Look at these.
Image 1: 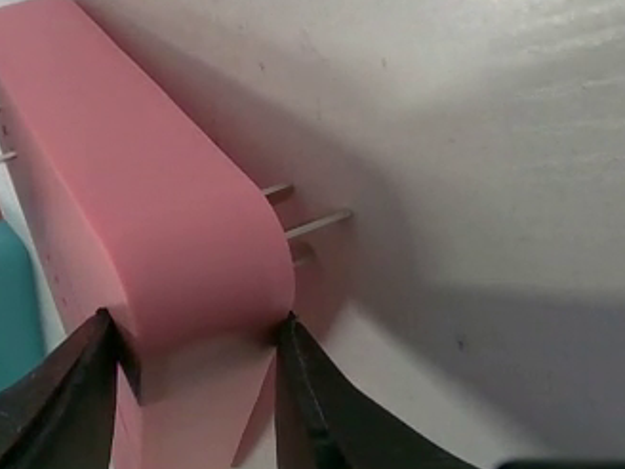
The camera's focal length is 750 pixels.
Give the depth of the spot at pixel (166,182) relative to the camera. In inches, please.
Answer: approximately 5.2 inches
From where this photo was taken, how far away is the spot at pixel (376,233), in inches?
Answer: approximately 5.7 inches
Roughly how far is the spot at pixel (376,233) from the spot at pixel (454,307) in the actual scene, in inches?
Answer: approximately 0.8 inches
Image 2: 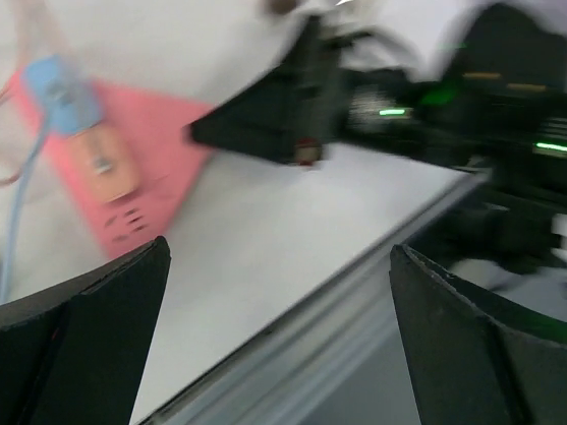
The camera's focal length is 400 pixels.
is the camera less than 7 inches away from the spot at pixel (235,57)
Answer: nope
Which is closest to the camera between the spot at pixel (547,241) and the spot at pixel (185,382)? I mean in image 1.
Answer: the spot at pixel (547,241)
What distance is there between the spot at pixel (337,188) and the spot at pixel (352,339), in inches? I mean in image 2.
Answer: approximately 6.4 inches
